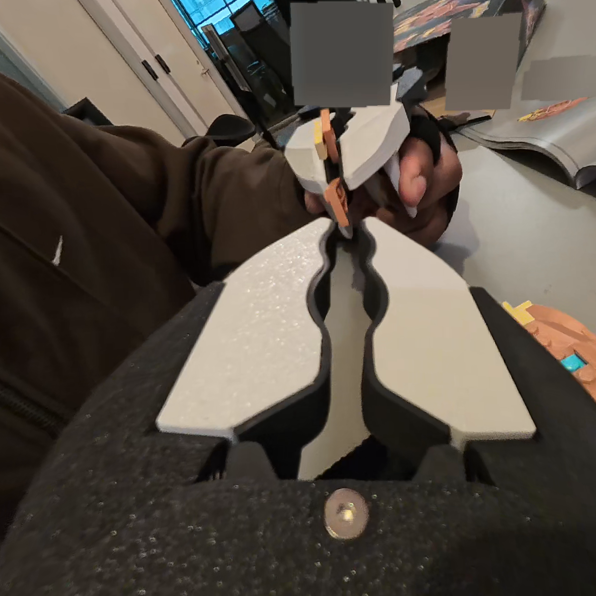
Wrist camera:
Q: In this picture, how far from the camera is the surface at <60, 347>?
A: 28.2 cm.
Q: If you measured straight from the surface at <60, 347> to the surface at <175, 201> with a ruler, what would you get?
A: 17.5 cm.
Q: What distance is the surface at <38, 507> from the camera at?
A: 6.3 cm.
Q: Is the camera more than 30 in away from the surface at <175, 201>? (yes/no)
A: No.
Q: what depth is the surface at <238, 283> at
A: 9.8 cm.
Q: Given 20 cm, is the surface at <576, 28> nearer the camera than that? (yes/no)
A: No.
